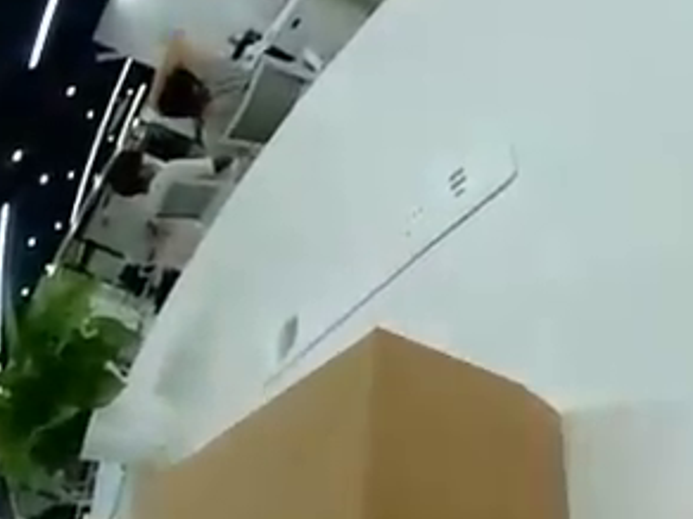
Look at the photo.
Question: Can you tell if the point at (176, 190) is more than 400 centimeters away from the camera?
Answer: no

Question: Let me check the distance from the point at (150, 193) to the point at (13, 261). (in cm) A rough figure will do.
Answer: about 343 centimeters

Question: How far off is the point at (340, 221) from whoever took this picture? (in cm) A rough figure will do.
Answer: about 45 centimeters

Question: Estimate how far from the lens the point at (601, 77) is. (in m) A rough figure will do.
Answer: about 0.24 meters

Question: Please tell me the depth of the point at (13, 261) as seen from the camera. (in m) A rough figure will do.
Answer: about 4.56 meters

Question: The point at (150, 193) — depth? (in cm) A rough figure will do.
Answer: about 236 centimeters

